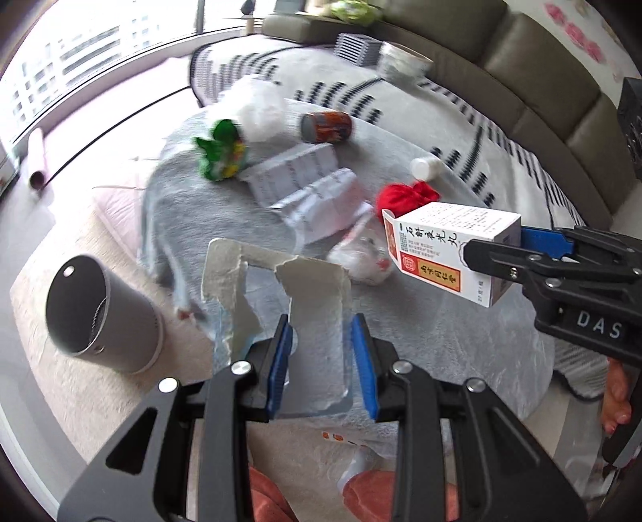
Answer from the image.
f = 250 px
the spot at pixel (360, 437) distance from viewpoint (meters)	0.25
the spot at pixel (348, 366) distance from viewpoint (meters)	0.11
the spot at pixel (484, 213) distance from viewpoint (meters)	0.14
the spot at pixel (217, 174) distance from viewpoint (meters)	0.32
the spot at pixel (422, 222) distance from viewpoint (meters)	0.16
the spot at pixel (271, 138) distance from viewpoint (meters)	0.41
